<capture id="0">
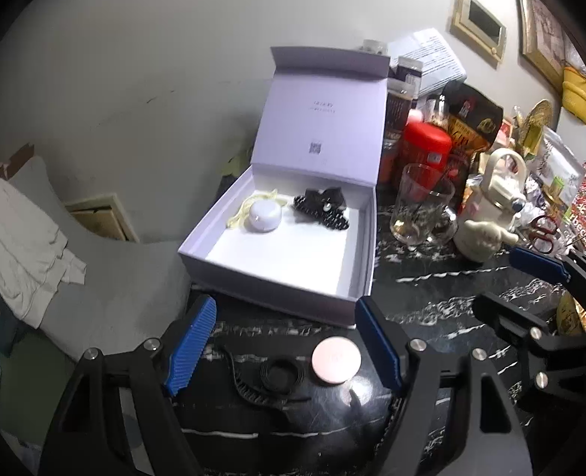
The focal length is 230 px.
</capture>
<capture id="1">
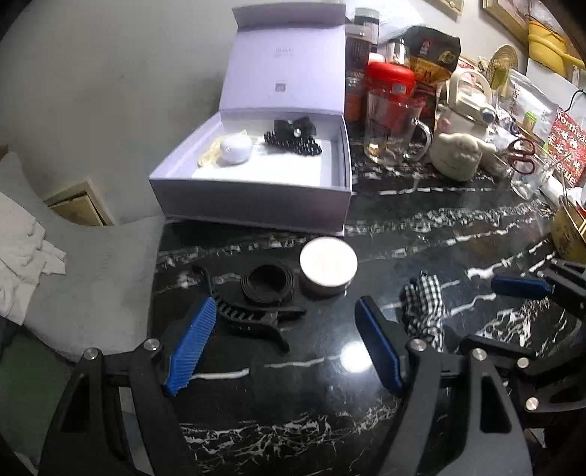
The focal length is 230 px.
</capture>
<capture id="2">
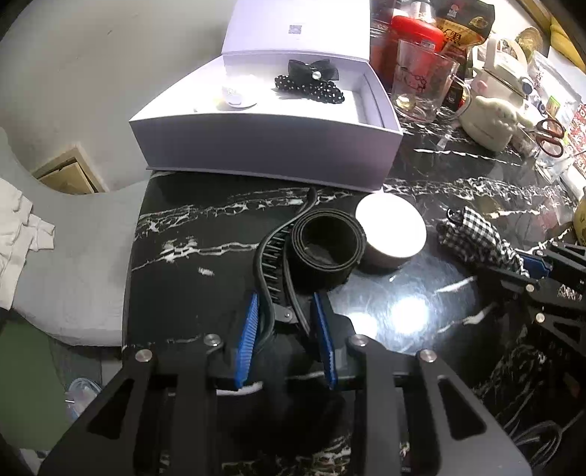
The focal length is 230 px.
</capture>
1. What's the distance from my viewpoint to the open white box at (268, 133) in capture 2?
about 0.151 metres
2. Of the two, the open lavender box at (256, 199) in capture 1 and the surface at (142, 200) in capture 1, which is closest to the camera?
the open lavender box at (256, 199) in capture 1
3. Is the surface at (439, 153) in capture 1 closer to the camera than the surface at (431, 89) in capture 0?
yes
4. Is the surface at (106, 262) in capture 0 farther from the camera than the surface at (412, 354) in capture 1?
yes
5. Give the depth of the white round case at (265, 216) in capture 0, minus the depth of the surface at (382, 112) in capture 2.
0.159 metres
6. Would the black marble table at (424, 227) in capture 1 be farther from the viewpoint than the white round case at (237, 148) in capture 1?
no
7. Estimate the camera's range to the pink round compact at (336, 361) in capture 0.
about 0.205 metres
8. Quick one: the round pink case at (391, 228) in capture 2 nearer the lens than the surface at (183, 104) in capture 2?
yes
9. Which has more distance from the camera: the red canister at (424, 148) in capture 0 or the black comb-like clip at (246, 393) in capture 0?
the red canister
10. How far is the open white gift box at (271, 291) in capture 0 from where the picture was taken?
about 0.245 metres
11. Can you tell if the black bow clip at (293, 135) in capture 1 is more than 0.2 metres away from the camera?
yes
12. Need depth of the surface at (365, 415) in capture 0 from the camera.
about 0.178 metres
